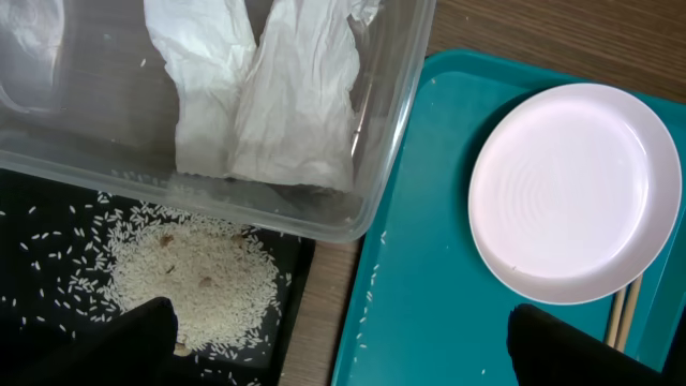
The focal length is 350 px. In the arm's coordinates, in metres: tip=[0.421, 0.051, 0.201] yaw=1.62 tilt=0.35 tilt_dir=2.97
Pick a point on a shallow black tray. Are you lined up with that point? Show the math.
Shallow black tray: at (27, 192)
Going straight down, the gripper lands at: (327, 233)
Gap right in the image ~ -0.239 m
Gap up in the image ~ 0.013 m
Image right, in the arm's axes = (cos(yaw), sin(yaw)) = (cos(1.62), sin(1.62)) = (-0.049, 0.999)
Image up, in the arm's axes = (-sin(yaw), cos(yaw)) = (-0.999, -0.049)
Move = gap right * image right + gap up * image up = -0.239 * (-0.049, 0.999) + 0.013 * (-0.999, -0.049) = (-0.001, -0.239) m
Target = tip + move = (0.421, 0.051) + (-0.001, -0.239) = (0.420, -0.188) m
Length of the move = sqrt((-0.001)**2 + (-0.239)**2) = 0.239 m
Lined up (within 0.02 m)? 0.239 >= 0.02, so no
